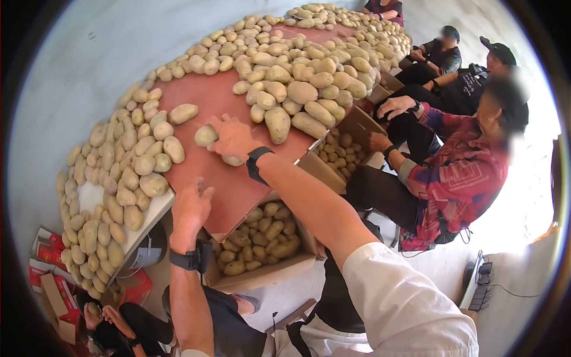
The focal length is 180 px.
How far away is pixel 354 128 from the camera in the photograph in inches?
40.03

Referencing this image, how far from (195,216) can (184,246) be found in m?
0.060

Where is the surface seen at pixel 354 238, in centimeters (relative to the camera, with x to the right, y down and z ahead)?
(9.4, 7.9, 23.1)

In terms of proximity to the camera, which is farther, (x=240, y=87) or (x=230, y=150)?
(x=240, y=87)

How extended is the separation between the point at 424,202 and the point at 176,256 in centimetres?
74.0

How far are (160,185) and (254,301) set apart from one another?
624 mm

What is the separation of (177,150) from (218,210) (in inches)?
8.10

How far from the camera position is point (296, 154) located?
50.7 cm

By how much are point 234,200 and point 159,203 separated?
22.6 cm

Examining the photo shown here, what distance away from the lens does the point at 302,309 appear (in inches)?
26.43

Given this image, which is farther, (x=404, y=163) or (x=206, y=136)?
(x=404, y=163)

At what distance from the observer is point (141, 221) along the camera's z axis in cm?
38.5

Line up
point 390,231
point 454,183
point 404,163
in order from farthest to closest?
point 390,231 → point 404,163 → point 454,183

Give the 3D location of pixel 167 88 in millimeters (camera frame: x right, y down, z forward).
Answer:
(-497, -384, 571)

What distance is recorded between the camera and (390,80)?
1135 millimetres

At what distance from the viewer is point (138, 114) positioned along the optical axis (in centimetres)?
45.4

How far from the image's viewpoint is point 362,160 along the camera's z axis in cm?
98.3

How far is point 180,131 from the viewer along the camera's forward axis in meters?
0.507

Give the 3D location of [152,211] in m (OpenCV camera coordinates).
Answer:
(-0.377, 0.087, 0.410)

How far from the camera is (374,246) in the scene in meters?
0.207

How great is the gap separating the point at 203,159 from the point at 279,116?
0.241 metres

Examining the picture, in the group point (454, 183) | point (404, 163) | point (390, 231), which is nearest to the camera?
point (454, 183)
